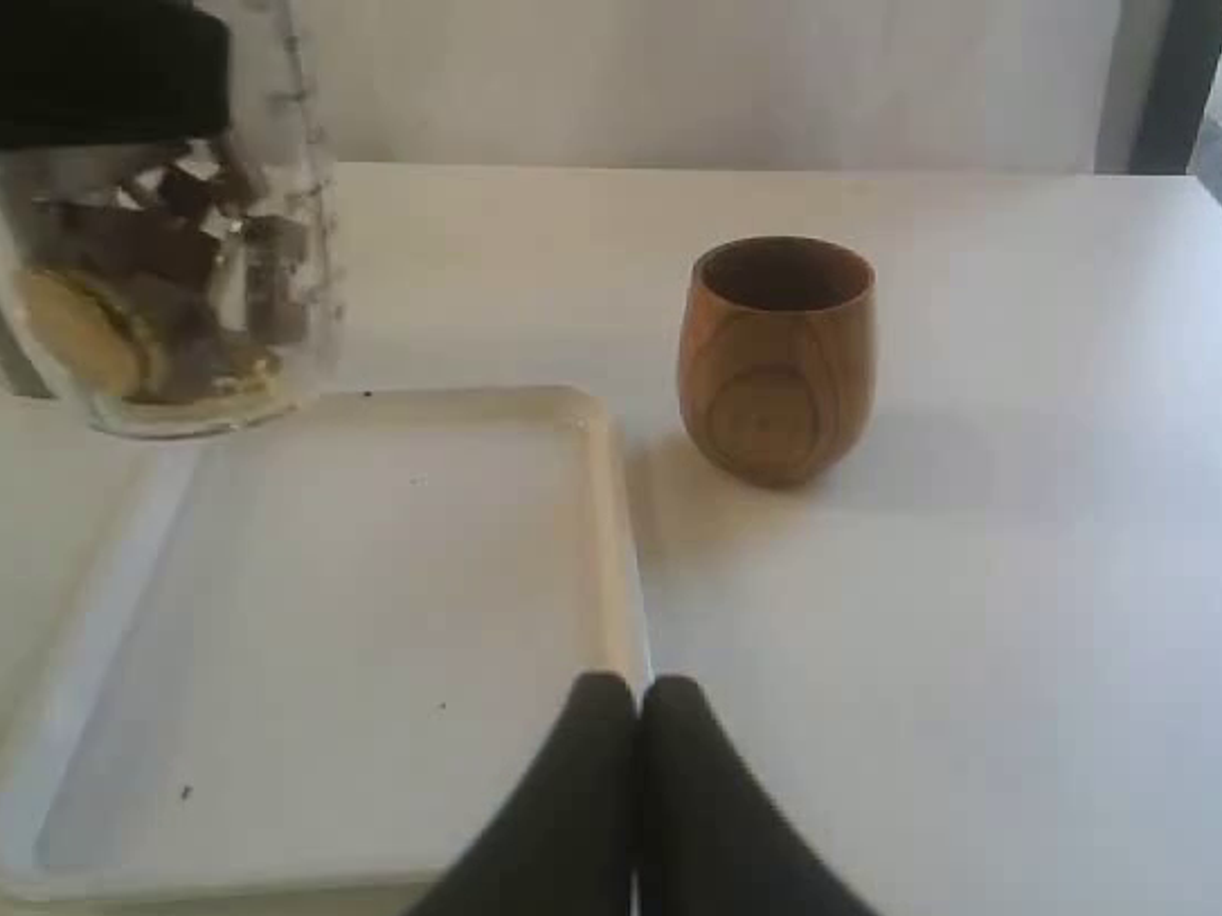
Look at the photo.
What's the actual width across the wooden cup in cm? ~7.7 cm
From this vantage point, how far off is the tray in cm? ~38.1 cm
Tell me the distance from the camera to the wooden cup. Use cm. ~41.3 cm
